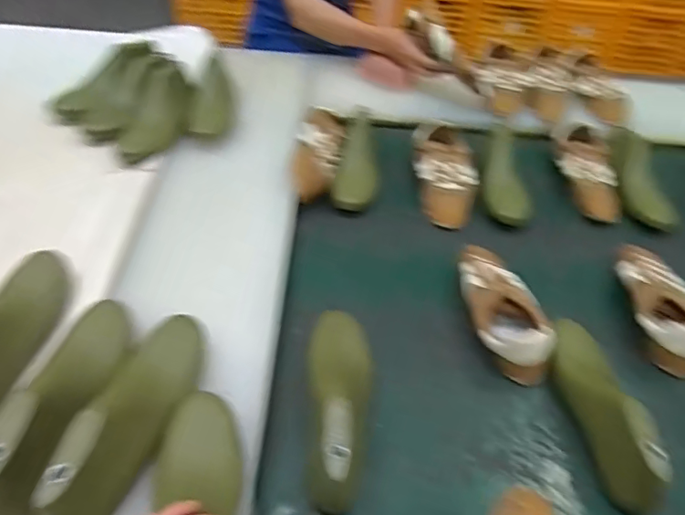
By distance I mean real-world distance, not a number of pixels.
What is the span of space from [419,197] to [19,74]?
83.0cm

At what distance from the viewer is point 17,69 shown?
1059mm

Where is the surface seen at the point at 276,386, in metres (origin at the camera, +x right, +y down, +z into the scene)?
(-0.084, 0.166, 0.684)

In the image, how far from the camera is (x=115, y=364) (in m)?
0.615

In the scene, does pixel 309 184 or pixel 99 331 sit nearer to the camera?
pixel 99 331

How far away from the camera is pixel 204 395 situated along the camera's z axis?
57.3cm

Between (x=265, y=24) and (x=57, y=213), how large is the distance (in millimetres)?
938

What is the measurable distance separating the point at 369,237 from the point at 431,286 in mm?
137

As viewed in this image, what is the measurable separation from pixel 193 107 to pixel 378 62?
18.31 inches

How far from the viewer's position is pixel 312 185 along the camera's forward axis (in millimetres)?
931

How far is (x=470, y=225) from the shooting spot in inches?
37.52

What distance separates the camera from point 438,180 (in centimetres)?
95.4

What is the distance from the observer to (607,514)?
0.612 meters

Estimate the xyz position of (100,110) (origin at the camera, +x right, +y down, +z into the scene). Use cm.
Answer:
(-43.3, -26.4, 95.1)

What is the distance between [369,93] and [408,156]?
0.216 metres

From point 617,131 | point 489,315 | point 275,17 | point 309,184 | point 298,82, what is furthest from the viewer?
point 275,17

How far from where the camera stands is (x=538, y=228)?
972mm

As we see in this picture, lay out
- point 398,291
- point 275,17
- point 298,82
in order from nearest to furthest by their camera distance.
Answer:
point 398,291 → point 298,82 → point 275,17

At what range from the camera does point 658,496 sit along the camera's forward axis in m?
0.556

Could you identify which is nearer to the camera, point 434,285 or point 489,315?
point 489,315

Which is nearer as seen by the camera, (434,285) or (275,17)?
(434,285)

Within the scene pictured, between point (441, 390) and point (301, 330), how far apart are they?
21.1 centimetres

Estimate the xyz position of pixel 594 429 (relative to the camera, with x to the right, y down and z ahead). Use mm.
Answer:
(300, 204, 628)
